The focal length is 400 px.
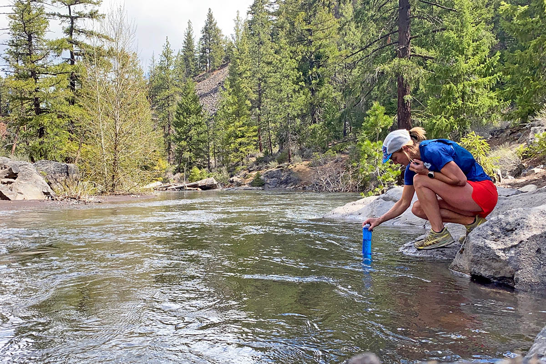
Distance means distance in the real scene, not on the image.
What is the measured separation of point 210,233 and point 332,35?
32136 mm

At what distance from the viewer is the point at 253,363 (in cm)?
217

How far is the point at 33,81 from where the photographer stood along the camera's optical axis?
2216 cm

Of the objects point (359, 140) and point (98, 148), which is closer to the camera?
point (98, 148)

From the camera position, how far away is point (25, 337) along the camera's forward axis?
97.3 inches

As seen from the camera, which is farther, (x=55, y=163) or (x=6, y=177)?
(x=55, y=163)

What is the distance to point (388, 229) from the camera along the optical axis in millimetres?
7465

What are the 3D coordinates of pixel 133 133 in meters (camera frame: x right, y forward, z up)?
(-6.61, 18.75, 2.30)

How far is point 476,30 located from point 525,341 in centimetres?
1899

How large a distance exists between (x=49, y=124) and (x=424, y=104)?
71.6 feet

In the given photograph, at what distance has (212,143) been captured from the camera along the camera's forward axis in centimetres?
4894

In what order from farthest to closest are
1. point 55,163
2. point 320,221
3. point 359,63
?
point 359,63 > point 55,163 > point 320,221

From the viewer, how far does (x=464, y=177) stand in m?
3.99

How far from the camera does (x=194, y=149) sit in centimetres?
4594

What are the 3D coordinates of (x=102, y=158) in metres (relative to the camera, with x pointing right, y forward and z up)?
(-7.79, 18.03, 1.09)

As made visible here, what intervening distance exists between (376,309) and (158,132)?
68.2 ft

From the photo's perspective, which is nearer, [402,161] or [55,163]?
[402,161]

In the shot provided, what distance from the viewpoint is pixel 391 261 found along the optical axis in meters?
4.61

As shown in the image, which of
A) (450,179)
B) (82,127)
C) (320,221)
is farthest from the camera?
(82,127)

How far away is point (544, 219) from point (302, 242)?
3.16 m

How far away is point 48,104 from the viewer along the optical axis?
918 inches

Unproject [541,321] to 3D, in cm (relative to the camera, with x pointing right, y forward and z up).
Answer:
(179, 264, -93)

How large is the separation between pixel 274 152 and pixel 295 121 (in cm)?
829
